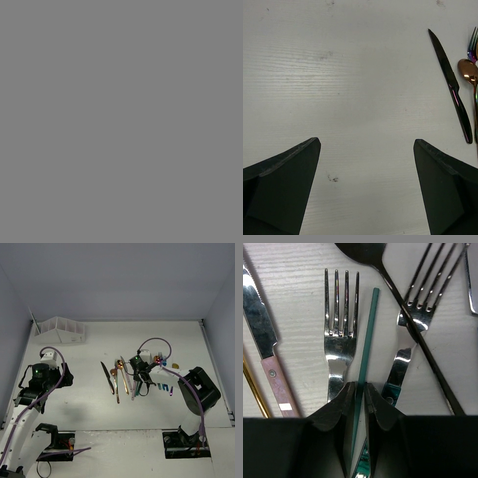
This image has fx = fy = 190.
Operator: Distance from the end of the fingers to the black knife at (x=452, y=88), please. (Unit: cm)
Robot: approximately 24.8 centimeters
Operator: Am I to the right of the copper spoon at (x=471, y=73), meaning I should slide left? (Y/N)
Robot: N
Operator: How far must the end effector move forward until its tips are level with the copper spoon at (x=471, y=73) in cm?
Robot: approximately 19.8 centimeters
